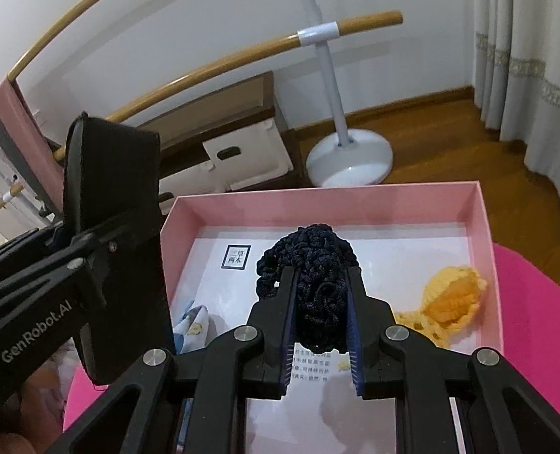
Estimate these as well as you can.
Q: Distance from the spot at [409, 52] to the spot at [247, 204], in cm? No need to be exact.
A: 130 cm.
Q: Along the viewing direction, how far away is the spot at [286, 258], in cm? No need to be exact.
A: 13 cm.
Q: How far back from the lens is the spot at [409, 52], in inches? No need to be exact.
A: 44 in.
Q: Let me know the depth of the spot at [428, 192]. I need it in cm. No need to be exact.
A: 21 cm.
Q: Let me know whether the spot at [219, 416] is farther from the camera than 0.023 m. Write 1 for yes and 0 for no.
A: 1
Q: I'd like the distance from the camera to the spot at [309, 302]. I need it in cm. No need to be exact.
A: 11 cm.
